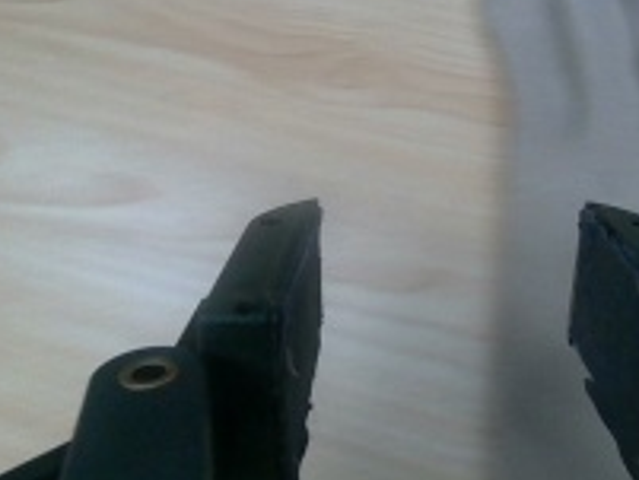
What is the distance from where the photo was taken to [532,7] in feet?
0.669

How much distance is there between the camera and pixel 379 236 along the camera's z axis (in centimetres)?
18.1

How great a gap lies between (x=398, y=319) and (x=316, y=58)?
91mm

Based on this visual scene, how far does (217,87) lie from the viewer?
0.699 ft

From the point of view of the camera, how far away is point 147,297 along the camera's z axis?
17.9cm

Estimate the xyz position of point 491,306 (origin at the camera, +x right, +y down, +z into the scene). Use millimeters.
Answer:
(42, 16, 167)

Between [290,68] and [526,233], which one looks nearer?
[526,233]

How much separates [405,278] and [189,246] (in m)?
0.057

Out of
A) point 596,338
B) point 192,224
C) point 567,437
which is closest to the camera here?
point 596,338

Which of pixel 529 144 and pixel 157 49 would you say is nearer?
pixel 529 144

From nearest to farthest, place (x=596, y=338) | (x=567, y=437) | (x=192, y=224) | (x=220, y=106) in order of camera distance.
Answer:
(x=596, y=338) < (x=567, y=437) < (x=192, y=224) < (x=220, y=106)

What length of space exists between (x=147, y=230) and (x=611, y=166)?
121 millimetres

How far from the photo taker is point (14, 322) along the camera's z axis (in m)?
0.179

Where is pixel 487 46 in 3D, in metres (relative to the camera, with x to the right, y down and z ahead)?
(0.053, -0.061, 0.212)

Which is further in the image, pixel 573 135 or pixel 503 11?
pixel 503 11

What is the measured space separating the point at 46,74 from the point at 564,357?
175 millimetres

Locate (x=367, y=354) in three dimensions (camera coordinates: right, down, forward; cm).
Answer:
(1.2, 2.7, 16.5)

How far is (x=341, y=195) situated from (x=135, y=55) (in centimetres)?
8.6

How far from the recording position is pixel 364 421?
0.157 meters

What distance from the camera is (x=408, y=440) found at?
6.06 inches

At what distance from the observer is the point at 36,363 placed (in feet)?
0.567

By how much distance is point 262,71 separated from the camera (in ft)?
0.704

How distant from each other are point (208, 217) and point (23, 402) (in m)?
0.062
